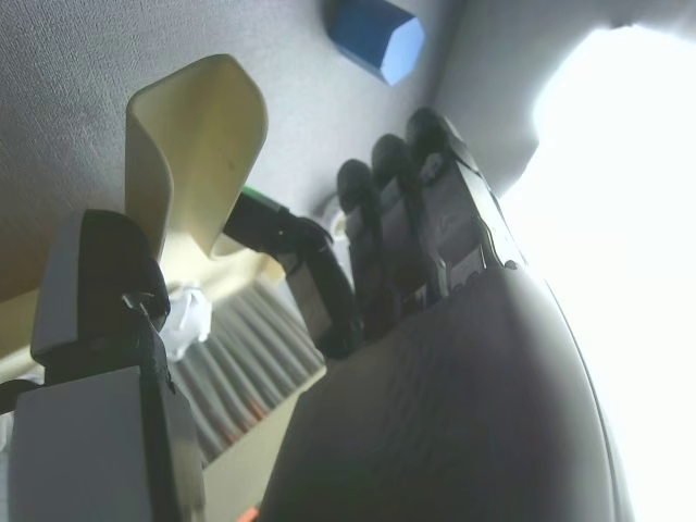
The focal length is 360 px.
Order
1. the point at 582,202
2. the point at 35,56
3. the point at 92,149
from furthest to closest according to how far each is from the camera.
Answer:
the point at 582,202 → the point at 92,149 → the point at 35,56

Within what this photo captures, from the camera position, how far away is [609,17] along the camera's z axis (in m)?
0.19

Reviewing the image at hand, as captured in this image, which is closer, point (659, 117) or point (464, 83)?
point (659, 117)

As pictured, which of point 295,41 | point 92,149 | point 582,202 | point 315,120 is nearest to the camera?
point 92,149

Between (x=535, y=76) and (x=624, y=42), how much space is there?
0.180 feet

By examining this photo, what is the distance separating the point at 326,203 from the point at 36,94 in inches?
7.21

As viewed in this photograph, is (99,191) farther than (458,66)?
No

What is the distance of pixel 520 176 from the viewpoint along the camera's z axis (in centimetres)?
29.0

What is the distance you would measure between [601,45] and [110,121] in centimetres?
24.6

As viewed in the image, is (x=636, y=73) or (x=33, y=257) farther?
(x=636, y=73)

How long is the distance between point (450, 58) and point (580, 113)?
10.9cm

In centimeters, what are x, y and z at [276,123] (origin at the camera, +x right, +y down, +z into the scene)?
(-4.9, -7.9, 18.4)

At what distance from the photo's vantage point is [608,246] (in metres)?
0.27

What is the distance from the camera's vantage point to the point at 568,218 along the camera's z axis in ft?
0.93

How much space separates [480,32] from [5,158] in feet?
0.90

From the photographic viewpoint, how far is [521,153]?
277 millimetres

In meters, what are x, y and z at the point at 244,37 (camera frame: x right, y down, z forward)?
(-0.051, -0.095, 0.141)

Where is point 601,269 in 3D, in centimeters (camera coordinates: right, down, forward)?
(18.6, -0.7, 28.9)

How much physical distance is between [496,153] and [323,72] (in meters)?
0.17

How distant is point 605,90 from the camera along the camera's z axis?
21.0 centimetres

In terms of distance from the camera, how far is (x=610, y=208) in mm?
252

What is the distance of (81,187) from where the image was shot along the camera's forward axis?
0.421 ft

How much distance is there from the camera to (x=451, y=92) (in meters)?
0.29
